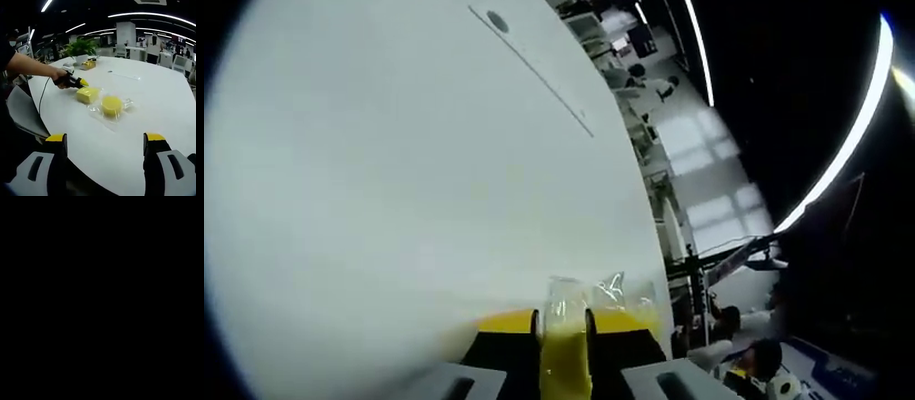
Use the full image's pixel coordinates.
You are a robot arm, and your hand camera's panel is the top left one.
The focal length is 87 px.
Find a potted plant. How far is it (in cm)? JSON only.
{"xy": [80, 47], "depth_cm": 77.6}
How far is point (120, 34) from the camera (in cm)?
422.3
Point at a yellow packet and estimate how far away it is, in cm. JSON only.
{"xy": [89, 64], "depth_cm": 76.5}
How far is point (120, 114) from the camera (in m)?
0.316
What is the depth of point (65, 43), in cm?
403.4
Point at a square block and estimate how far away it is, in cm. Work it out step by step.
Pixel: (87, 95)
Edges: (75, 93), (98, 97)
Apparent span = sqrt((98 - 75)^2 + (97 - 93)^2) = 23 px
Real span: about 10.5 cm
Depth = focal length * real span / apparent span = 87 * 10.5 / 23 = 39.7 cm
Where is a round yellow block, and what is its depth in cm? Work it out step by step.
Pixel: (112, 104)
Edges: (100, 103), (122, 109)
Apparent span = sqrt((122 - 100)^2 + (109 - 103)^2) = 23 px
Real span: about 8.3 cm
Depth = focal length * real span / apparent span = 87 * 8.3 / 23 = 31.4 cm
